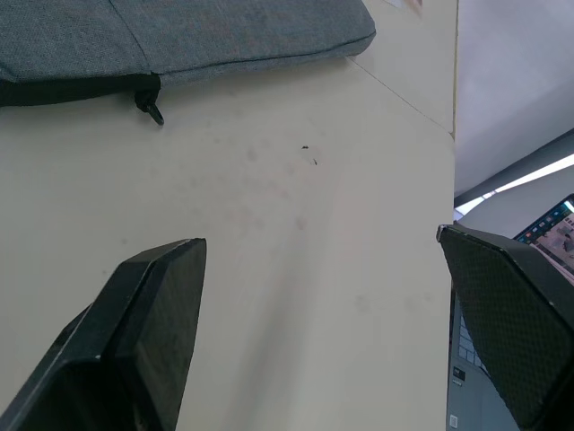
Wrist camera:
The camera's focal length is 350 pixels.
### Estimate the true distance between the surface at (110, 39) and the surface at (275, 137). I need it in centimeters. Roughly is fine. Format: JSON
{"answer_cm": 10}

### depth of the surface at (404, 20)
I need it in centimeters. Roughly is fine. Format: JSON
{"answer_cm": 39}

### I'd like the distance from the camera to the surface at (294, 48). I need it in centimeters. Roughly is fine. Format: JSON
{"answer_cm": 22}

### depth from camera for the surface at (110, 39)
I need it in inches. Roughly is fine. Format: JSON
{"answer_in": 6}

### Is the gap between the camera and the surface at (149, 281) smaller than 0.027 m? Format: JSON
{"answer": false}

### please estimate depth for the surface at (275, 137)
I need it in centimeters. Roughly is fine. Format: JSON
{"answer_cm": 22}

